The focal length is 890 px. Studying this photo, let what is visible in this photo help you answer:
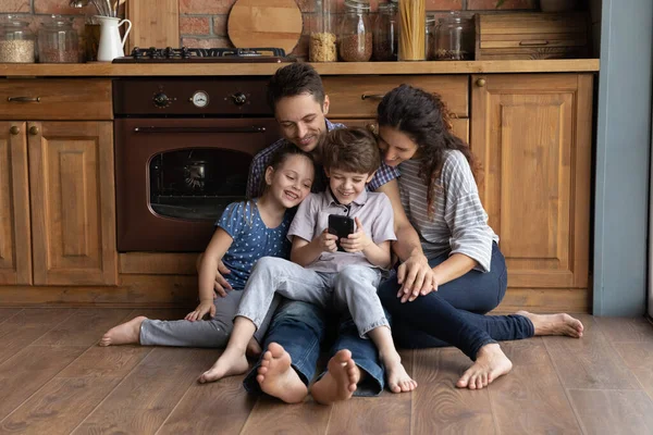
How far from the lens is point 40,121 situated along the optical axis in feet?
10.3

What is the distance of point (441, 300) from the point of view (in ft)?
8.04

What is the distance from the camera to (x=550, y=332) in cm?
275

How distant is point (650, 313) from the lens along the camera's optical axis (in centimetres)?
301

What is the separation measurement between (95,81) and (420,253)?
1340mm

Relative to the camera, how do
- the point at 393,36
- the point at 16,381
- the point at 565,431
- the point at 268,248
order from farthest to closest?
1. the point at 393,36
2. the point at 268,248
3. the point at 16,381
4. the point at 565,431

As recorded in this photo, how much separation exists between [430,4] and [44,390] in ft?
6.85

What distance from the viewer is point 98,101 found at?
122 inches

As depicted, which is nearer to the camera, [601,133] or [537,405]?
[537,405]

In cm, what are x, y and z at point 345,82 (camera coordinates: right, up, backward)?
(6, 46, -304)

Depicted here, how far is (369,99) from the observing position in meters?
3.05

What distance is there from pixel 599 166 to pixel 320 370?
4.01 ft

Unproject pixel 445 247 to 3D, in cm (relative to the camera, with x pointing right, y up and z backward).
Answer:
(37, -9, -276)

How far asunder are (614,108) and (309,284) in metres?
1.21

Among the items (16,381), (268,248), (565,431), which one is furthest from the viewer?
(268,248)

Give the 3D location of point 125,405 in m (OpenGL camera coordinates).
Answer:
(-0.48, -0.45, -2.16)

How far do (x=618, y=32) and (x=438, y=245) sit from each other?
0.96m

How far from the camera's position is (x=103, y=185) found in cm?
314

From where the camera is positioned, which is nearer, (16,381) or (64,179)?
(16,381)

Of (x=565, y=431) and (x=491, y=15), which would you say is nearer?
(x=565, y=431)

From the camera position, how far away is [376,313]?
237 centimetres

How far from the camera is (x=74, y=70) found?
10.1ft
